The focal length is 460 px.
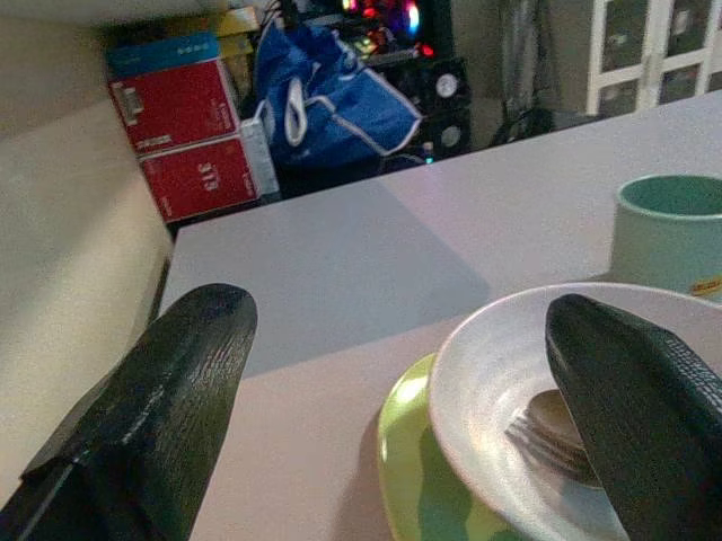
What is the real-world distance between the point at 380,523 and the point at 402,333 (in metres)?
0.151

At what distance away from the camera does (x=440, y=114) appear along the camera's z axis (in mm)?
1013

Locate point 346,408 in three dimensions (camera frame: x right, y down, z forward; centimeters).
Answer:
(-1.3, 8.8, 29.3)

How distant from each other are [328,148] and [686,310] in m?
0.631

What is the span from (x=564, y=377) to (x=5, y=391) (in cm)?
30.0

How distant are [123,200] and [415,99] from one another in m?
0.668

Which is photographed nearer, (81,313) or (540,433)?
(540,433)

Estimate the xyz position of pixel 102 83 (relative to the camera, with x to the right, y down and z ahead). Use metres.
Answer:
(-0.345, -0.243, 0.595)

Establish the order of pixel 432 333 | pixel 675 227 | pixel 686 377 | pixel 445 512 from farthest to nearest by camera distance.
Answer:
pixel 432 333 → pixel 675 227 → pixel 445 512 → pixel 686 377

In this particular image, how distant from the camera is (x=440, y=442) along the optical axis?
178 millimetres

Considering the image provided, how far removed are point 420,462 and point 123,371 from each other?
201 millimetres

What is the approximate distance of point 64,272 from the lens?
0.362 m

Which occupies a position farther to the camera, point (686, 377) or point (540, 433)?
point (540, 433)

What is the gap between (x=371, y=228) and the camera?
0.541 metres

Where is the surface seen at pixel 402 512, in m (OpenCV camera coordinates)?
(0.017, 0.116, 0.220)

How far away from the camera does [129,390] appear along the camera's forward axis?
2.43 inches

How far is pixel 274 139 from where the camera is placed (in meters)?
0.739

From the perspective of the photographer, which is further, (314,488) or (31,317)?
(31,317)

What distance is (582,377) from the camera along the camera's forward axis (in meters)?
0.084

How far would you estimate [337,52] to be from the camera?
30.86 inches

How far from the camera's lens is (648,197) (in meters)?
0.343

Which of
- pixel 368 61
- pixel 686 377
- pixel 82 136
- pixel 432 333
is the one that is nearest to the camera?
pixel 686 377

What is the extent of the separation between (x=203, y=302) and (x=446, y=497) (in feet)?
0.601
